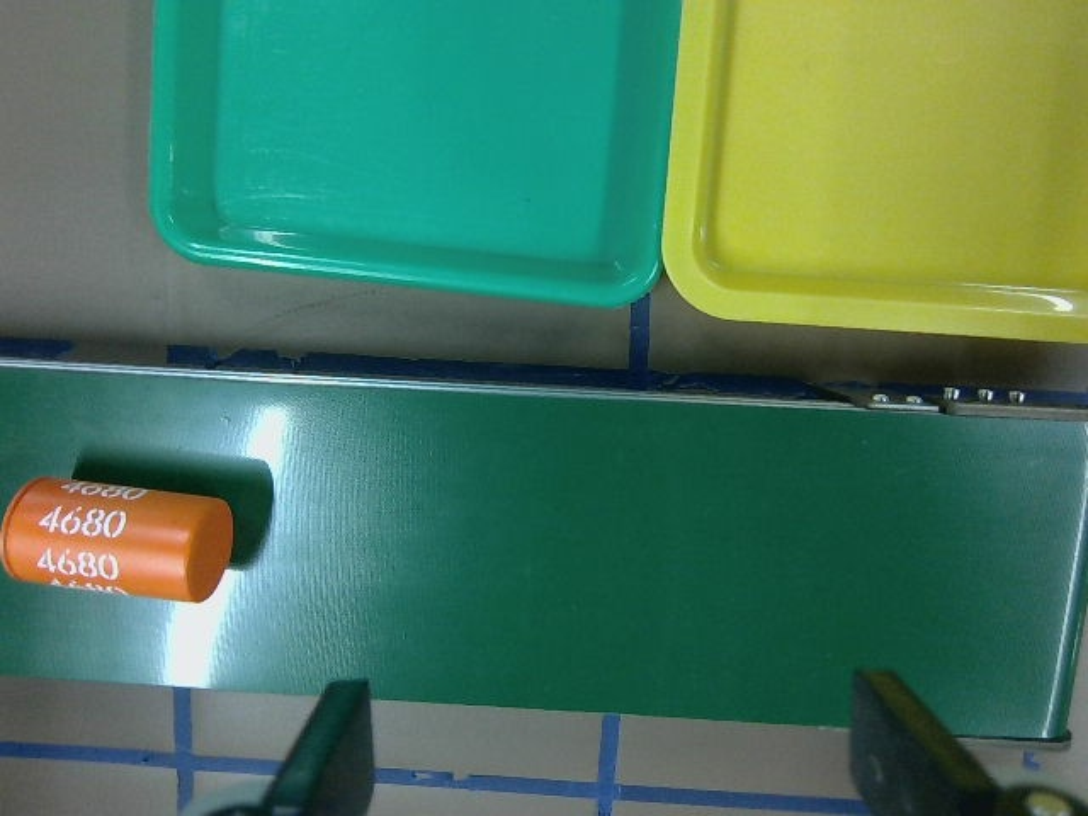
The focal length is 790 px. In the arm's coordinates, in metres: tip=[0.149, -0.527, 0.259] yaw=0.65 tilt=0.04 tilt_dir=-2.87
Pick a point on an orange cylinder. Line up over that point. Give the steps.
Orange cylinder: pixel (73, 534)
Spot straight below the gripper: (591, 497)
Error right in the picture ≈ -0.214 m
Error up in the picture ≈ -0.006 m
Picture right, in the arm's axes = (cos(yaw), sin(yaw)) = (cos(0.65), sin(0.65)) = (0.796, 0.605)
Picture up, in the arm's axes = (-sin(yaw), cos(yaw)) = (-0.605, 0.796)
Move = error right × picture right + error up × picture up = -0.214 × (0.796, 0.605) + (-0.006) × (-0.605, 0.796) = (-0.167, -0.134) m
Target = tip + move = (0.149, -0.527) + (-0.167, -0.134) = (-0.018, -0.661) m
Distance to move = √((-0.167)² + (-0.134)²) = 0.214 m
Lined up before moving (within 0.02 m)? 0.214 ≥ 0.02, so no
